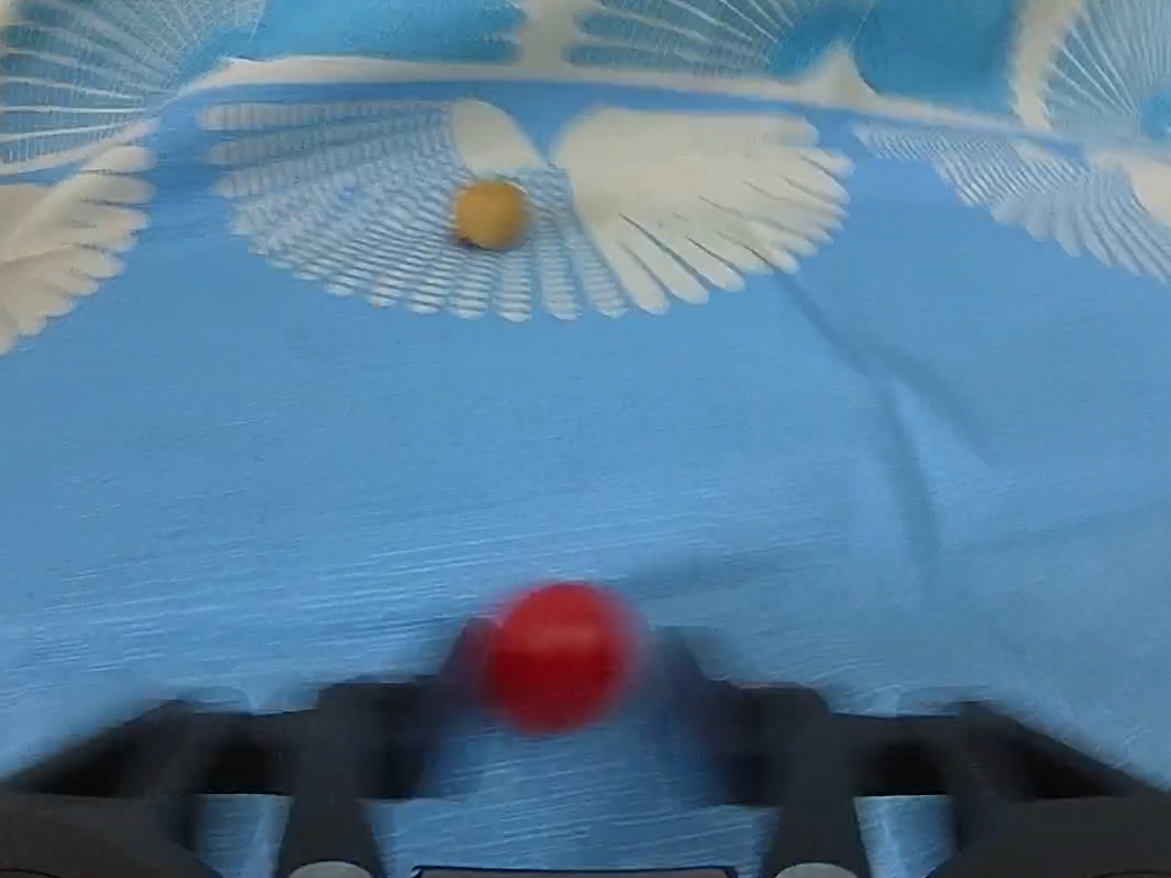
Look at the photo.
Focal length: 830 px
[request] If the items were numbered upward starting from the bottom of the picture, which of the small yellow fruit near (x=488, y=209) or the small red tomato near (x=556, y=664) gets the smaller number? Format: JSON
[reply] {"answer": "the small red tomato"}
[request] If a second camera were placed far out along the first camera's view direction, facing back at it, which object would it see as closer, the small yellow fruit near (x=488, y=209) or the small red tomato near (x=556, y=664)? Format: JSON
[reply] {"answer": "the small yellow fruit"}
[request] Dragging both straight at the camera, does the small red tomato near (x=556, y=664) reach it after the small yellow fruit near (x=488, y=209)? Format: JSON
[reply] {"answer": "no"}
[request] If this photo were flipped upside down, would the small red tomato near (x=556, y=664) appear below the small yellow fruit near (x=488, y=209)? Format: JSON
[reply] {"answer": "no"}
